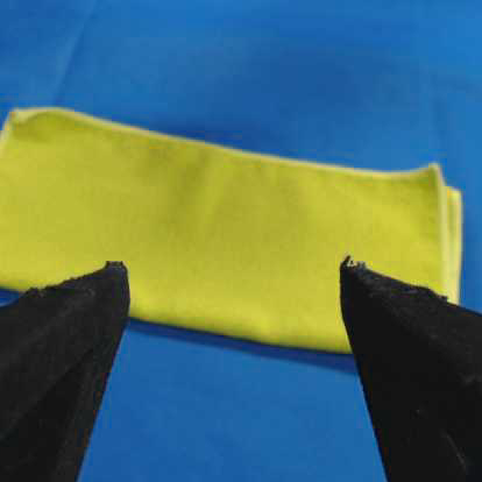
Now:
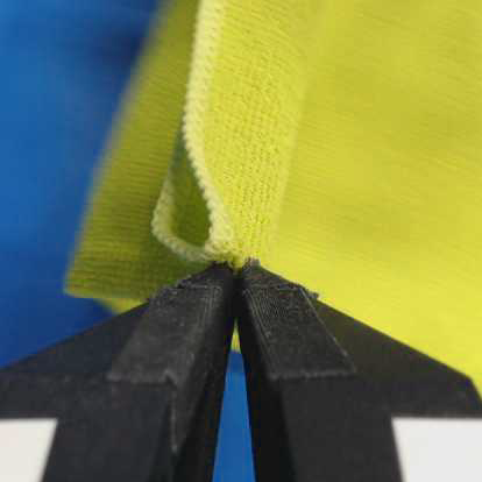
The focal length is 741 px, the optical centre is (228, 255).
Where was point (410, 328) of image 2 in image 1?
[203, 304]
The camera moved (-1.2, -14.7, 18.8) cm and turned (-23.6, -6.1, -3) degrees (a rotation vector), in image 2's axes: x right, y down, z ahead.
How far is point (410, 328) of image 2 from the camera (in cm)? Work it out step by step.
In image 1: (203, 304)
Lens distortion: small
With the camera's turn undone = (203, 304) rotated by (23.6, 6.1, 3) degrees = (290, -12)
Disparity in y = -12 - 328 = -340 px
Pixels from centre = -12 - 255 = -267 px
Depth = (focal length * move down - pixels from centre * move ahead) / disparity = (741 * (-14.7) - (-267) * 18.8) / (-340) = (-10892.7 - (-5019.6)) / (-340) = -5873.1 / (-340) = 17.3 cm
